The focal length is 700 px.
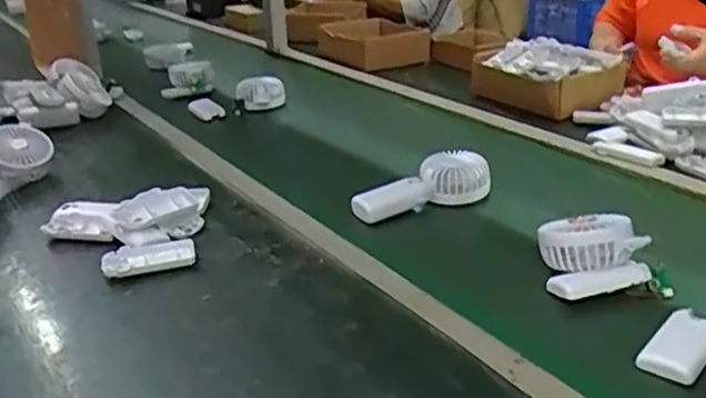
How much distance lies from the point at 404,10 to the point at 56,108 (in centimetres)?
112.4

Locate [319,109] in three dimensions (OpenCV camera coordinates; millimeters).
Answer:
(-62, -164, 1283)

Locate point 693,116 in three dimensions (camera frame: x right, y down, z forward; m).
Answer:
(0.475, -0.115, 0.975)

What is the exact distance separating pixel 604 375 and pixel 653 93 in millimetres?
541

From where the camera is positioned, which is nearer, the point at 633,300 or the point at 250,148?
the point at 633,300

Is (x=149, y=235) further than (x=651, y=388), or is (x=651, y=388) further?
(x=149, y=235)

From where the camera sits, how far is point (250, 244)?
0.777 meters

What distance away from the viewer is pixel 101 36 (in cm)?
183.6

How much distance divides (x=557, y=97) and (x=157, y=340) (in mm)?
765

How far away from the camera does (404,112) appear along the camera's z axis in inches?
50.80

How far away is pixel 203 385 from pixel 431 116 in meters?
0.822

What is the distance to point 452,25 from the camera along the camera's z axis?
2129 mm

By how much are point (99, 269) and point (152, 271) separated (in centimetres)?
5.4

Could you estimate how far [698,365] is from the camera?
554 mm

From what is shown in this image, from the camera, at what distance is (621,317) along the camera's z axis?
65.7 cm

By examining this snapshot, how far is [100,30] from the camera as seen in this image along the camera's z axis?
6.174ft

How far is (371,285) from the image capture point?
0.674m

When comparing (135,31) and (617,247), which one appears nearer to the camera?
(617,247)

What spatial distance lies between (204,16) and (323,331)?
1.802 m

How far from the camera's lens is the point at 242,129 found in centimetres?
118.9

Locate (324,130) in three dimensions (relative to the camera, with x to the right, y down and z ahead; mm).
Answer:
(-50, -120, 1225)

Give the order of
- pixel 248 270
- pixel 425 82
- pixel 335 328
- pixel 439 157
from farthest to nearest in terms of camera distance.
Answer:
1. pixel 425 82
2. pixel 439 157
3. pixel 248 270
4. pixel 335 328

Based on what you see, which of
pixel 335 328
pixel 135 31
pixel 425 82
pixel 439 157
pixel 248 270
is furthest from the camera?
pixel 135 31
